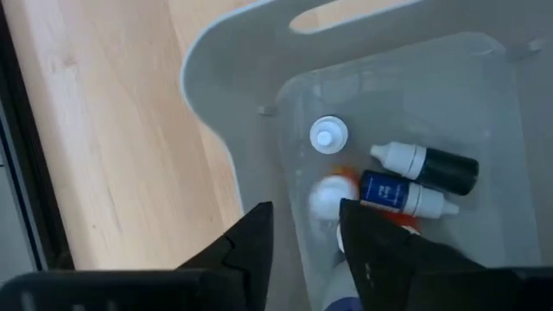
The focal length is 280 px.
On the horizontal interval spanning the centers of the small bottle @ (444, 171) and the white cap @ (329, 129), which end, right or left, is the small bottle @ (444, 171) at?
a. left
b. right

b. right

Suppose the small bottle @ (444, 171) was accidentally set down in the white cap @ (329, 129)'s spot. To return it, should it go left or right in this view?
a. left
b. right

b. right

